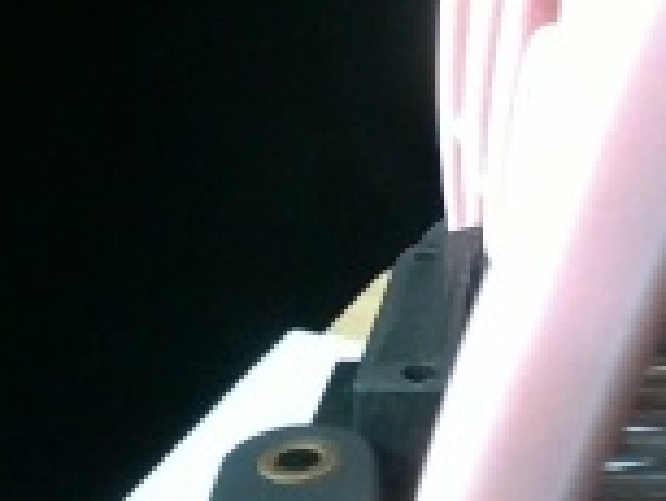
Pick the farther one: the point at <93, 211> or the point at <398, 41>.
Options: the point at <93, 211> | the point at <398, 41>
the point at <398, 41>

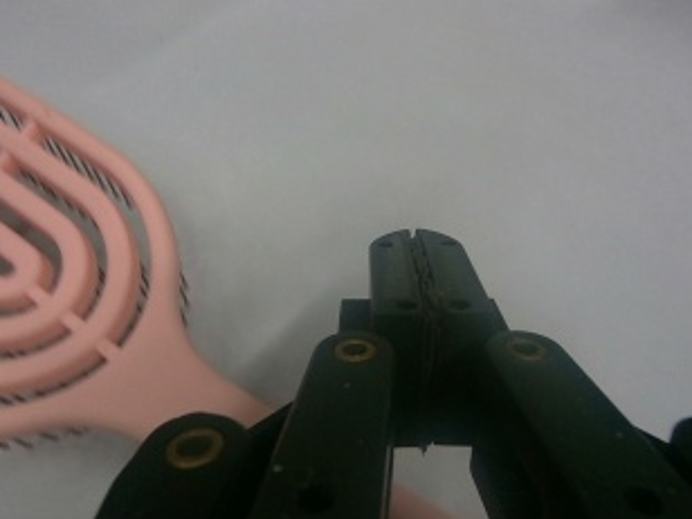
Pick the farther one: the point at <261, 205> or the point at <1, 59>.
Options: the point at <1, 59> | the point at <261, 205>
the point at <1, 59>

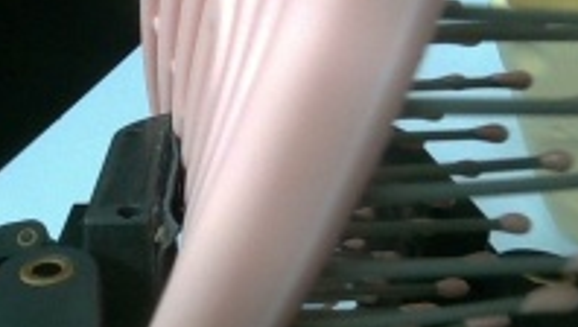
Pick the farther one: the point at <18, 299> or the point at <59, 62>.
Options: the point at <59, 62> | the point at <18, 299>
the point at <59, 62>

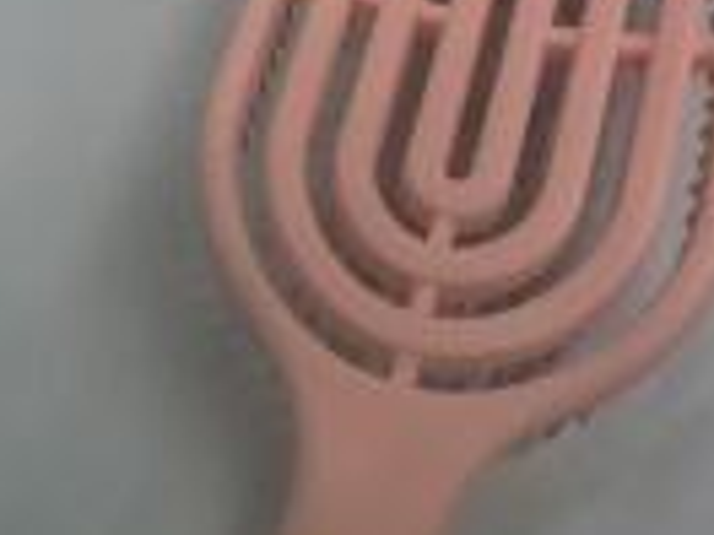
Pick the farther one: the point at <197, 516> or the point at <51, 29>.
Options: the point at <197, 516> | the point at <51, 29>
the point at <51, 29>

